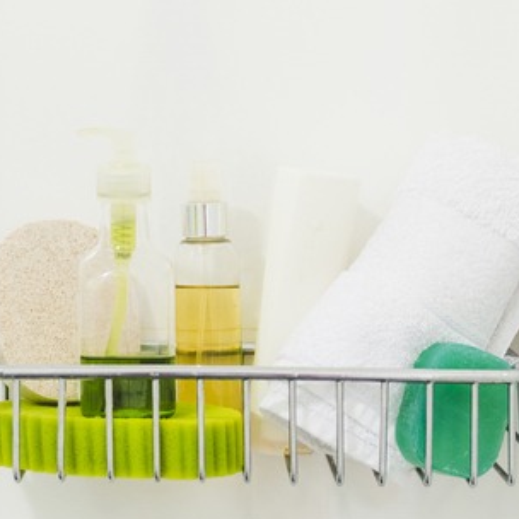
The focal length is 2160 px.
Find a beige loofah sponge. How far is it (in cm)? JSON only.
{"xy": [40, 299], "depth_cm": 133.3}
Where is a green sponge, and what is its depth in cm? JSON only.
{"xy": [123, 443], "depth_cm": 128.4}
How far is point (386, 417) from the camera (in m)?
1.274
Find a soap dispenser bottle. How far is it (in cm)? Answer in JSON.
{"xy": [125, 292], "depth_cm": 130.6}
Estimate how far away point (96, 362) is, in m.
1.298
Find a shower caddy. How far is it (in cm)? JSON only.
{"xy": [244, 376], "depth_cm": 128.4}
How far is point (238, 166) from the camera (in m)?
1.413
